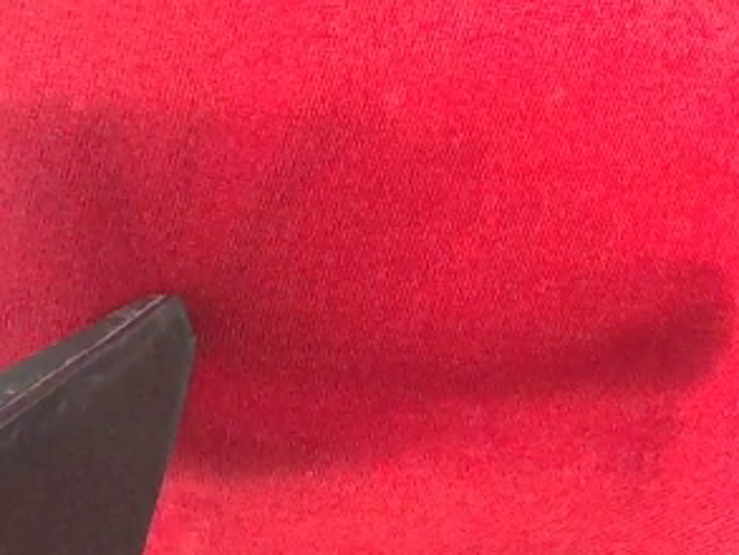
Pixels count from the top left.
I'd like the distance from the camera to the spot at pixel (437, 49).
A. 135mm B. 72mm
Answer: A. 135mm
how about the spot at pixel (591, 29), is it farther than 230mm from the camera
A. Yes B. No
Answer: B. No
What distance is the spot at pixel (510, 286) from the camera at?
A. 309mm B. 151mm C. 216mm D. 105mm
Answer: B. 151mm
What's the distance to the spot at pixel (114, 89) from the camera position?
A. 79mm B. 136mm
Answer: B. 136mm
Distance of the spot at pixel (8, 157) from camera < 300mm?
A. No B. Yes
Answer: B. Yes
